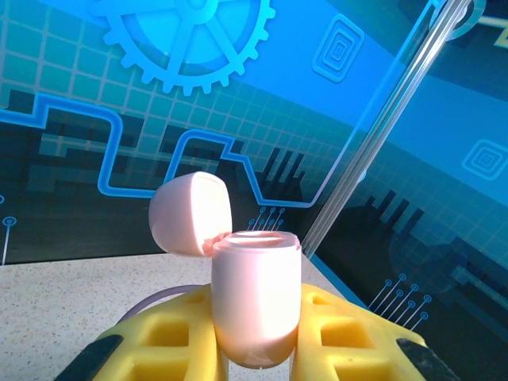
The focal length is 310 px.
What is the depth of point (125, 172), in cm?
53.4
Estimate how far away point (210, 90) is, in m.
0.541
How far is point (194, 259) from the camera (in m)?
0.712
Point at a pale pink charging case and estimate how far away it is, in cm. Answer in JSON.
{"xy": [255, 294], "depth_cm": 6.2}
